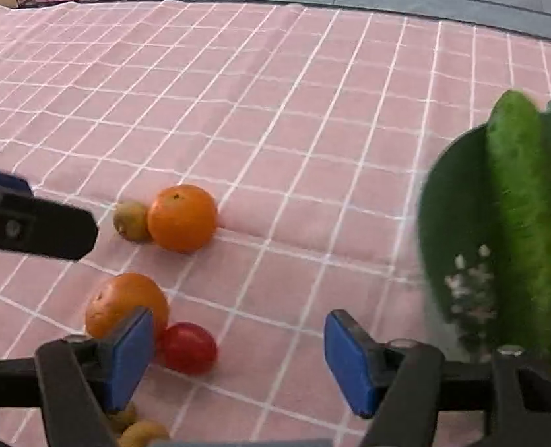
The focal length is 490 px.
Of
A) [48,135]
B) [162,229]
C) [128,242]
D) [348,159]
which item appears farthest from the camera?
[48,135]

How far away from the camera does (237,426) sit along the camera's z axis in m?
0.227

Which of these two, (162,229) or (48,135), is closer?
(162,229)

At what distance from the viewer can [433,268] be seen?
9.19 inches

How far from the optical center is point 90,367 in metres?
0.098

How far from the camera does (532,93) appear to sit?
0.389 m

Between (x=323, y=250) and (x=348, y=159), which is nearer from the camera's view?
(x=323, y=250)

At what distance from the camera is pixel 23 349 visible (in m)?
0.260

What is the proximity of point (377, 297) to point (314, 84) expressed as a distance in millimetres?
220

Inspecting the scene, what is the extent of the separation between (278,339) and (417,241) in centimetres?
10.0

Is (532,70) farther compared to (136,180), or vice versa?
(532,70)

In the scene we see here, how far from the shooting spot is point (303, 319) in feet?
0.869

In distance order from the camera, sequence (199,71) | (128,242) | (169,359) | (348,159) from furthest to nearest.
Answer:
(199,71), (348,159), (128,242), (169,359)

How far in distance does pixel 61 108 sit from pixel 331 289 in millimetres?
319

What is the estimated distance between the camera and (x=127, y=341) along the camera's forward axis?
113 mm

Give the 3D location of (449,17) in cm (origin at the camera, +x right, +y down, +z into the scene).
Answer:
(54.2, -62.3, 136.5)

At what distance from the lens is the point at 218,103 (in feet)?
1.342

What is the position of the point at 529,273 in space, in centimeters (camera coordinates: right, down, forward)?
(11.6, 2.4, 20.4)

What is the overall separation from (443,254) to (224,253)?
0.129 m

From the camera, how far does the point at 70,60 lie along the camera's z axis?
1.653 feet

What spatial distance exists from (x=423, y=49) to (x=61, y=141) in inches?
13.70

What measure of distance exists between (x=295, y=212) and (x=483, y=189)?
0.120 metres

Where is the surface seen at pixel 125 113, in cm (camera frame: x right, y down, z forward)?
(-13.1, -9.6, 41.5)
